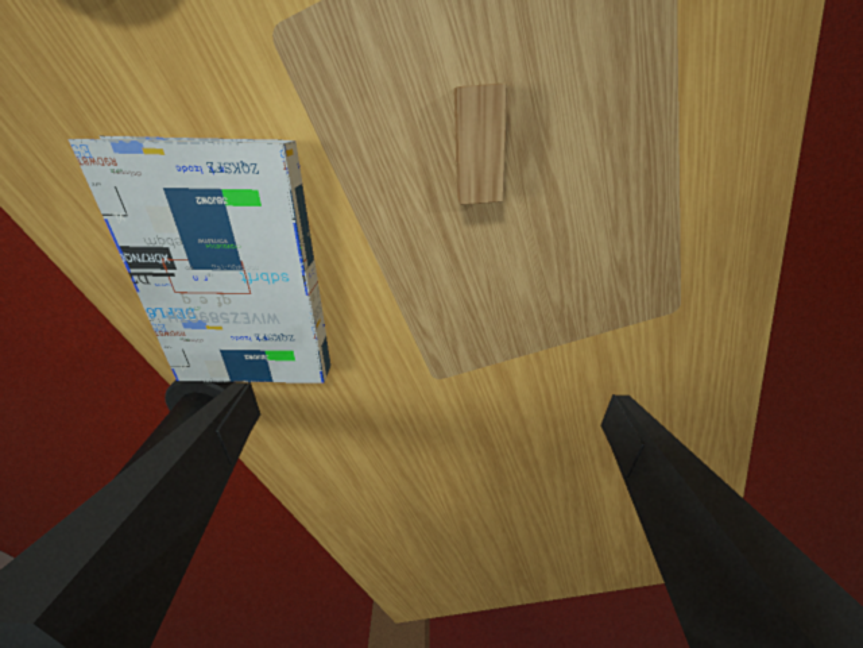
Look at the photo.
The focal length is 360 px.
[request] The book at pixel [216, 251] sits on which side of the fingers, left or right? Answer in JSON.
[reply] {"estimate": "left"}
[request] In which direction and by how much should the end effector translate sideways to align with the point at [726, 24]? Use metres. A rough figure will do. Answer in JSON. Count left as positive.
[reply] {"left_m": -0.21}
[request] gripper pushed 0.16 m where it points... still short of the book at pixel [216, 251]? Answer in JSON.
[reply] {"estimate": true}
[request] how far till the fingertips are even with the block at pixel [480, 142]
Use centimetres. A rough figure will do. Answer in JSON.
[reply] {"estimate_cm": 22}
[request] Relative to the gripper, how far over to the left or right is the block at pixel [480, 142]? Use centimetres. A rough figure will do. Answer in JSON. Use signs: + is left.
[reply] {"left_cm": -3}
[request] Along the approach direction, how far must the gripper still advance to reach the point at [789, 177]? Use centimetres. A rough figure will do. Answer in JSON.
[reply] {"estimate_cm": 27}
